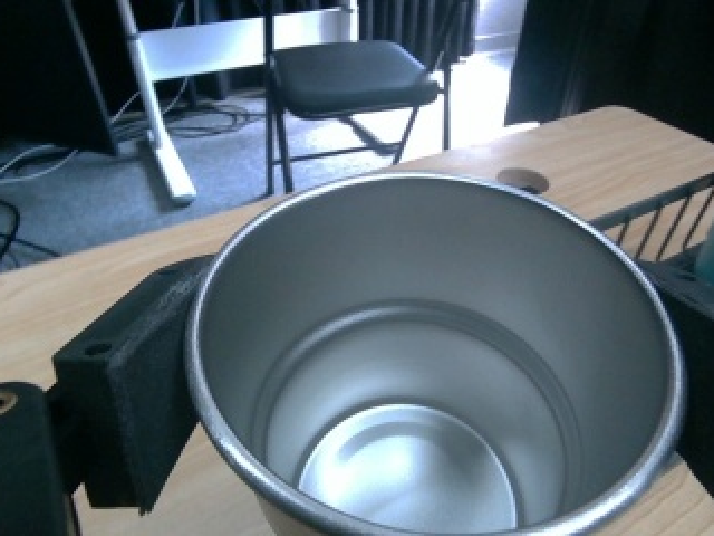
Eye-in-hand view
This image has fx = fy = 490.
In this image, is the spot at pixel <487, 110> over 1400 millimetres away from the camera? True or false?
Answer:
True
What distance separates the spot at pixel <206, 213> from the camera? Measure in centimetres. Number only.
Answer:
148.9
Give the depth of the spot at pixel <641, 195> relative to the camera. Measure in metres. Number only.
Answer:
0.445
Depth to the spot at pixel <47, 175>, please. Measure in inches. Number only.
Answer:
65.2
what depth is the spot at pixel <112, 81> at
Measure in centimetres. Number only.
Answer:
175.0
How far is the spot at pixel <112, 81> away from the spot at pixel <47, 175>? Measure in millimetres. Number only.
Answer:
403
